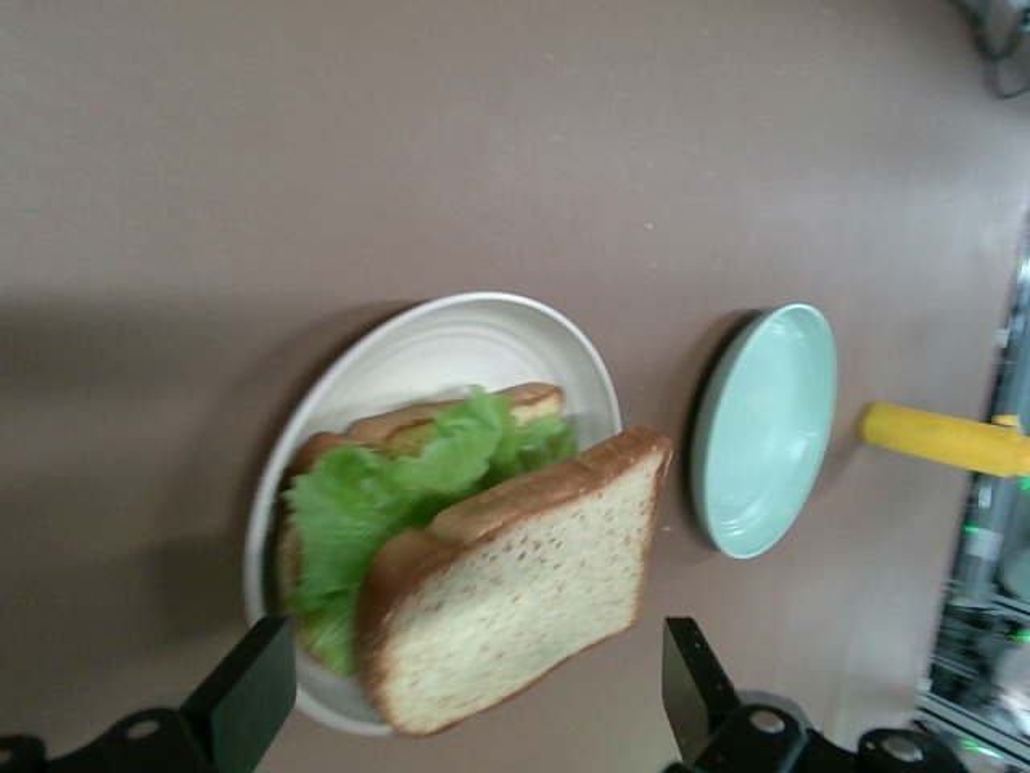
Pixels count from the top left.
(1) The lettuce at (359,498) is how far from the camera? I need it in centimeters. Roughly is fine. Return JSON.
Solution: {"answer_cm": 23}
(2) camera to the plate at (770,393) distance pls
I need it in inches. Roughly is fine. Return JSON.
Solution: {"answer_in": 20}
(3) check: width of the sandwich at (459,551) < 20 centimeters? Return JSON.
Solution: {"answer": true}
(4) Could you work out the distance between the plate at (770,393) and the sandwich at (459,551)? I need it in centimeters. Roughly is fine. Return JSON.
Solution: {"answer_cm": 36}
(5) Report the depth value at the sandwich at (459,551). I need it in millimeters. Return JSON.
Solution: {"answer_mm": 221}
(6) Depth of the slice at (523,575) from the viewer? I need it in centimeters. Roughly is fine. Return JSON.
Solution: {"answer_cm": 25}
